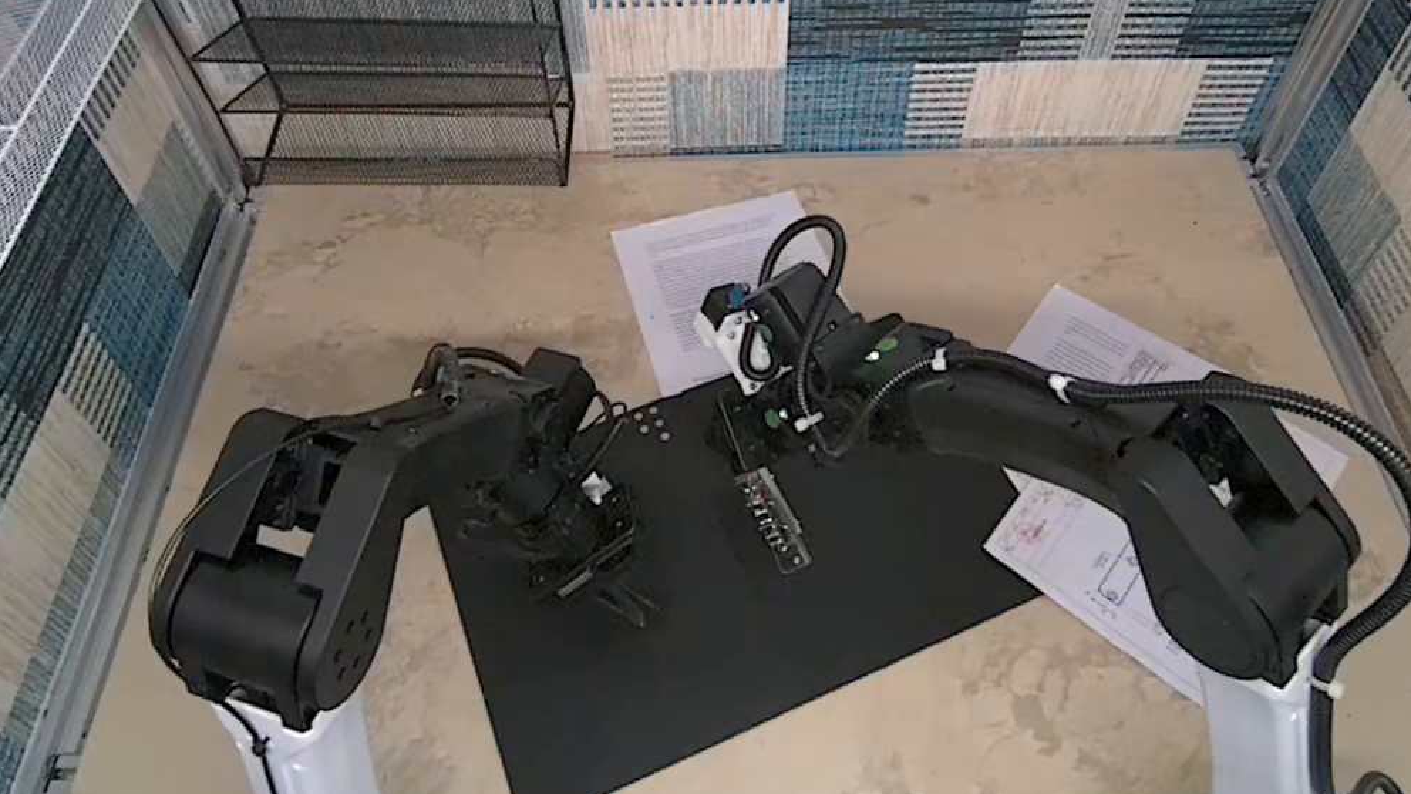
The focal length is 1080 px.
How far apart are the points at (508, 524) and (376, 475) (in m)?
0.300
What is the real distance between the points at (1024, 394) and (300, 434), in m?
0.398
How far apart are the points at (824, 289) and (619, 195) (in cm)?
48.8
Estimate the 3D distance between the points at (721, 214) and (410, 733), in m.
0.604
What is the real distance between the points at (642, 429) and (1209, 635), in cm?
56.8
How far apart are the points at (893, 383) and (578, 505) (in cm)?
27.7
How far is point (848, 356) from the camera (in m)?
0.765
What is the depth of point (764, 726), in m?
0.847
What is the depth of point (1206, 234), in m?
1.158
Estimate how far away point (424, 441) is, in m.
0.580
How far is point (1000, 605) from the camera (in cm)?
90.8
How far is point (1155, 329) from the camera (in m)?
1.081
